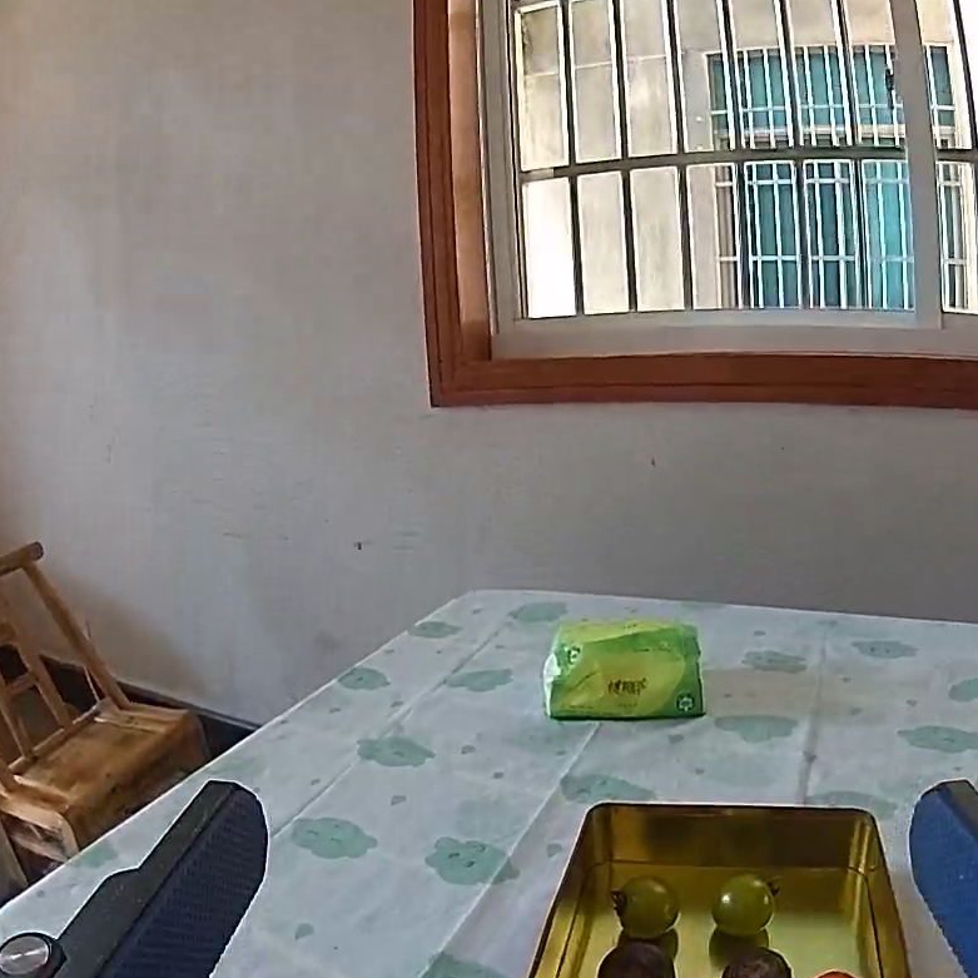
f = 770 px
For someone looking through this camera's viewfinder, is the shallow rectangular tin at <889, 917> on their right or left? right
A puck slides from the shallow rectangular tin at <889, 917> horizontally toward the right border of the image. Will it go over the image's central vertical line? no
